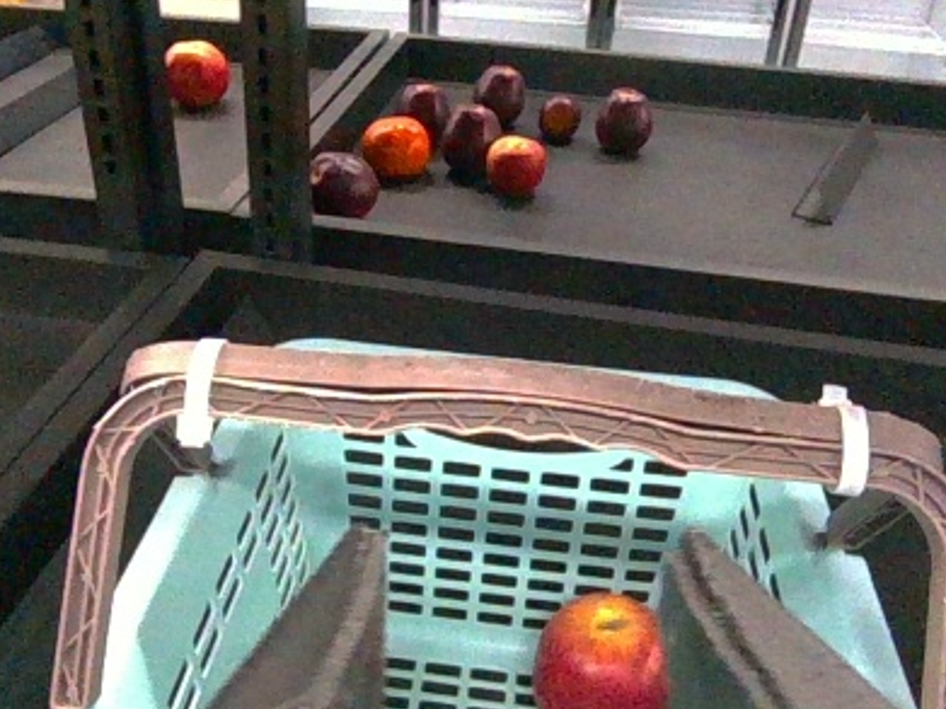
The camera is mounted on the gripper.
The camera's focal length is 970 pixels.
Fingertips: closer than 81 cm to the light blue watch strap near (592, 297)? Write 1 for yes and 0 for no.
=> not in the image
